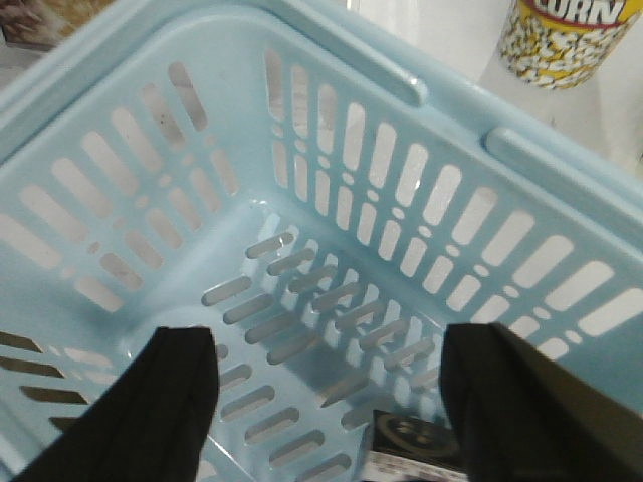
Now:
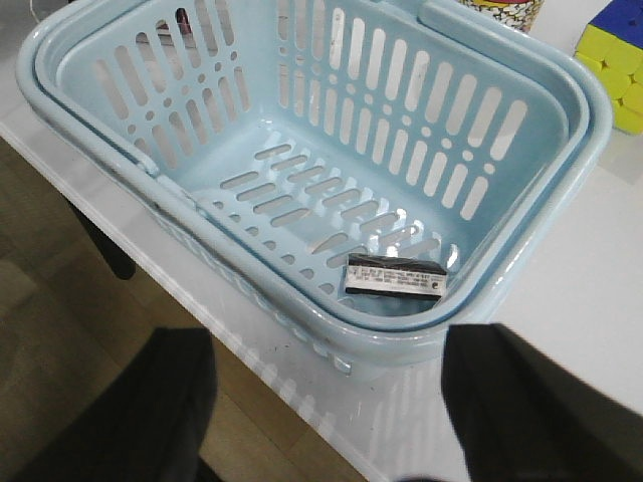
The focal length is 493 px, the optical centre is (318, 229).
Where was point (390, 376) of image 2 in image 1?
out of view
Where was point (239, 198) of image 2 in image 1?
[226, 319]
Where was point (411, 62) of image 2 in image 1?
[467, 196]
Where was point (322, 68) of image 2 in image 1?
[332, 163]
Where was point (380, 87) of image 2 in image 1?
[416, 207]
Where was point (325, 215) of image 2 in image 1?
[338, 344]
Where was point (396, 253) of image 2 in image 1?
[432, 406]
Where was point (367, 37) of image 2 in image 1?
[399, 149]
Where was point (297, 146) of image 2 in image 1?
[301, 235]
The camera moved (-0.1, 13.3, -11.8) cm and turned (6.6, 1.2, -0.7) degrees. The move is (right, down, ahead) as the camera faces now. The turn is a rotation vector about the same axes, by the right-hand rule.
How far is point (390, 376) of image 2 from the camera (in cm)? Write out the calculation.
Match in image 1: out of view, so can't triangulate
Depth by eye ≈ 38.4 cm
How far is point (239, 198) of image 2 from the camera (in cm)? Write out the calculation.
Match in image 1: (226, 319)
Lens distortion: small
Without the rotation = (226, 319) rotated by (-6.6, -1.2, 0.7) degrees = (211, 378)
Disparity in y = 378 - 198 = 180 px
Pixels from centre = 378 - 229 = 149 px
Depth = (focal length · move down - pixels from centre · move ahead) / disparity = (493 · 13.3 - 149 · (-11.8)) / 180 = (6556.9 - (-1758.2)) / 180 = 8315.1 / 180 = 46.2 cm
